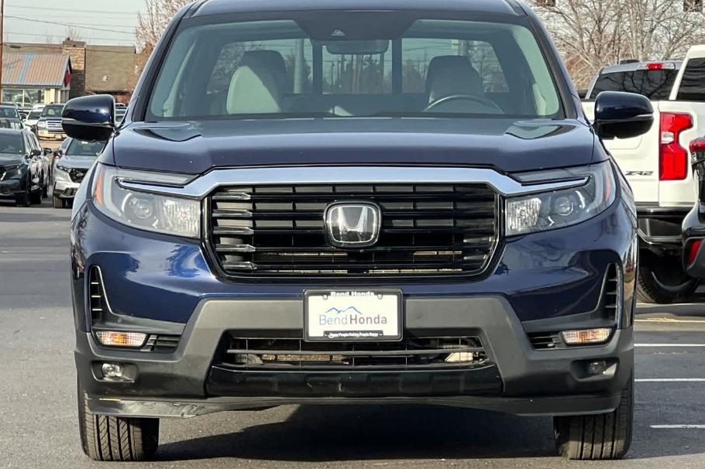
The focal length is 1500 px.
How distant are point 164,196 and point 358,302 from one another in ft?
2.68

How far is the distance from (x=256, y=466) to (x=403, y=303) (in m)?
1.14

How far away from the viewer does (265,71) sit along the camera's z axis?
22.0 ft

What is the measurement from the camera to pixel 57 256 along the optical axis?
17783 millimetres

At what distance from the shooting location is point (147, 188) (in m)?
5.47

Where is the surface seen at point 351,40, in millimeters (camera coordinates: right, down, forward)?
(-5, -882, 6802)

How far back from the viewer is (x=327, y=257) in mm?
5367

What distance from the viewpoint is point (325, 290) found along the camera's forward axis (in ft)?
17.2

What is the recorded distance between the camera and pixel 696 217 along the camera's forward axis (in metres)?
9.33

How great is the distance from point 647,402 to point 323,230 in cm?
286

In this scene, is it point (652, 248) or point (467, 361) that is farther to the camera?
point (652, 248)

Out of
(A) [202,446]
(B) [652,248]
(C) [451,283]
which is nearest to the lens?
(C) [451,283]

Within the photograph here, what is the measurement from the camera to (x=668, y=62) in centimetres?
1560

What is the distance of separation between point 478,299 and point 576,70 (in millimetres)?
39820

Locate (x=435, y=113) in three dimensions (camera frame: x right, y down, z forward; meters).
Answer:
(0.36, -0.52, 6.41)

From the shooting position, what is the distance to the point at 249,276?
5.32 m

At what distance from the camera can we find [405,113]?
640 centimetres

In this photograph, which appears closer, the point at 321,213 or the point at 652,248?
the point at 321,213

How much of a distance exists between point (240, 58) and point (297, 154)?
147 centimetres

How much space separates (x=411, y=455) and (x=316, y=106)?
1561 millimetres

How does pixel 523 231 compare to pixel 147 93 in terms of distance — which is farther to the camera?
pixel 147 93

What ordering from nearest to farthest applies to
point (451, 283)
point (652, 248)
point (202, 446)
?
1. point (451, 283)
2. point (202, 446)
3. point (652, 248)

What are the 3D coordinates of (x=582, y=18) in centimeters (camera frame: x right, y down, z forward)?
(633, -596, 4122)
